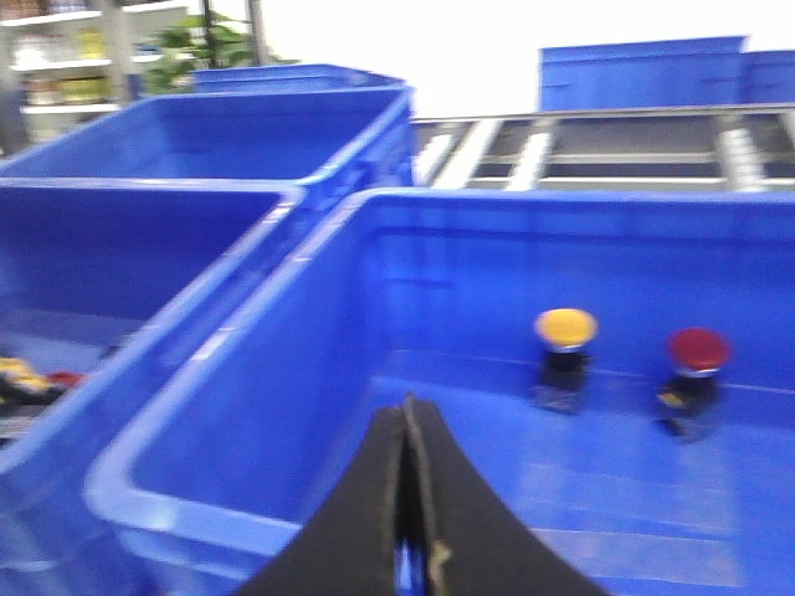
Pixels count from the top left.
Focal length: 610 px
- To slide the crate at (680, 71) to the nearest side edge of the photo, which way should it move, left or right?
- Right
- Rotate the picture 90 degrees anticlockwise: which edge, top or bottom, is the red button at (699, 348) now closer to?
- Top
